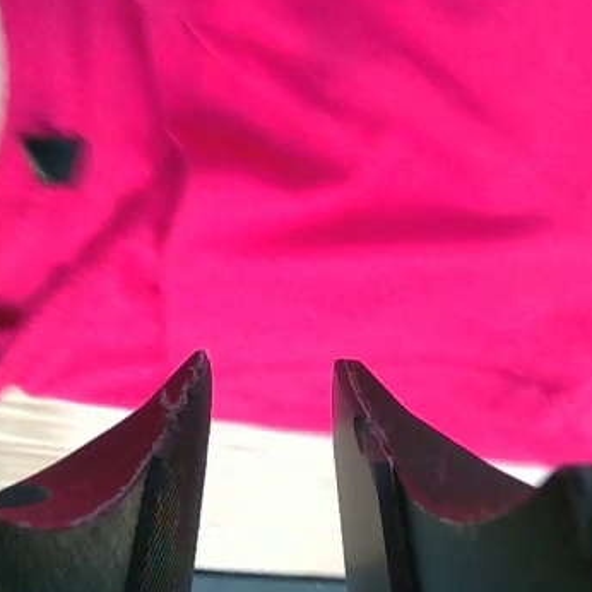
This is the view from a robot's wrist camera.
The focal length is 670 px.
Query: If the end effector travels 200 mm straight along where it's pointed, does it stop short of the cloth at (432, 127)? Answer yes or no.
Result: no
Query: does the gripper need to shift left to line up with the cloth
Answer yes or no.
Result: no
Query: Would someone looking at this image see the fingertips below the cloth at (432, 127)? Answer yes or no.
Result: yes
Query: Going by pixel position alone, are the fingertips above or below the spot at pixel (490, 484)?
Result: above
